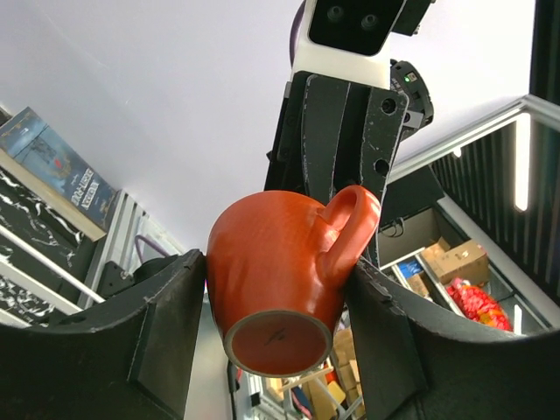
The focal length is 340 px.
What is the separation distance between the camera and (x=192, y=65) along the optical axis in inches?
24.43

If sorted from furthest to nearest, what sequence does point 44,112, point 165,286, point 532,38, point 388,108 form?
point 532,38 > point 44,112 > point 388,108 > point 165,286

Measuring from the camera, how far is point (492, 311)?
344.3 cm

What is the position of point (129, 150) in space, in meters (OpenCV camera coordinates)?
(-0.311, -0.130, 0.698)

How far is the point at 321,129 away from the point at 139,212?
69.5 centimetres

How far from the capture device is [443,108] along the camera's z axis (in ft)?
2.560

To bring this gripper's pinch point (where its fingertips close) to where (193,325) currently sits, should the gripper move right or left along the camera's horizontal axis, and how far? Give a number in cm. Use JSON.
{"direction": "left", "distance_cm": 3.0}

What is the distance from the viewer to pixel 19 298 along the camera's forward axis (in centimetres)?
41.5

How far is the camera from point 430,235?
4.650m

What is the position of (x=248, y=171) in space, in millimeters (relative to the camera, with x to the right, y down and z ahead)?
(-77, -97, 790)

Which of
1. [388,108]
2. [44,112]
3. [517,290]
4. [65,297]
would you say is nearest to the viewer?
[388,108]

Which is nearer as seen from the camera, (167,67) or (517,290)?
(167,67)

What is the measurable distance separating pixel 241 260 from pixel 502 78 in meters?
0.882

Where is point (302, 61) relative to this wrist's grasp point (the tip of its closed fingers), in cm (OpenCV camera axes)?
(1.4, -10.4, 4.1)

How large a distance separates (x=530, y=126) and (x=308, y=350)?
11.175 feet

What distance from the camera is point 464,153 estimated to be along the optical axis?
12.998ft

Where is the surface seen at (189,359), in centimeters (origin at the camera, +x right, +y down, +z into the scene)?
(-3.2, 5.1, 12.0)

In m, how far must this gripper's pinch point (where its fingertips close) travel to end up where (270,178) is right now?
0.074

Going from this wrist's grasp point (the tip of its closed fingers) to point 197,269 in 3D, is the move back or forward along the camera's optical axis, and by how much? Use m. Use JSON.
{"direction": "back", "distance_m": 0.020}

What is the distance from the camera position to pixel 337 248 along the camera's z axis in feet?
0.398

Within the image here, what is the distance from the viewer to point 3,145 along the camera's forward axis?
474 mm

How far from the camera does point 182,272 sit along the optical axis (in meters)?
0.112

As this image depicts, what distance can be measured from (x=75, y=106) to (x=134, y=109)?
101 mm

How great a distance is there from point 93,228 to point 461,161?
14.270 ft

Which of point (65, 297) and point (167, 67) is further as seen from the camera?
point (167, 67)

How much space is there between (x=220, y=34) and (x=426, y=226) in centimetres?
471.0
